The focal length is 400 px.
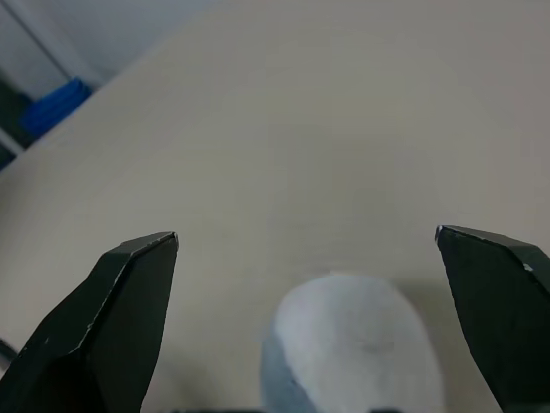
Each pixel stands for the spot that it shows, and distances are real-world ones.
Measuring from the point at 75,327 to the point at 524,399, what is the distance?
0.258 ft

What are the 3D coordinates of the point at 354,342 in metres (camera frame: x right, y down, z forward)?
(0.028, 0.049, 0.142)

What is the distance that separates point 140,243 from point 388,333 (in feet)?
0.33

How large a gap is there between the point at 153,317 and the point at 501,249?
73 millimetres

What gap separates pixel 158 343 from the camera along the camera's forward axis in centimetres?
8.8

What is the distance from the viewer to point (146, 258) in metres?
0.08

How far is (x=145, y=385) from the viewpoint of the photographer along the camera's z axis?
78 mm

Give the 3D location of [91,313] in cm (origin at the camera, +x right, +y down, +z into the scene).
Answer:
(-2.9, 1.7, 6.2)

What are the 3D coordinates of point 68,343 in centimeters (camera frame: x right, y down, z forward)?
(-3.1, 2.0, 5.7)

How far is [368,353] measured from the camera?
14.0cm

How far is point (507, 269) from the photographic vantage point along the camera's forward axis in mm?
77

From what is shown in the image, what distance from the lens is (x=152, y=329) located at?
0.273ft

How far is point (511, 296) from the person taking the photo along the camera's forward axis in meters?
0.08

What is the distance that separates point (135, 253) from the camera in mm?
76

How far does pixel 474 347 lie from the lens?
0.09 m
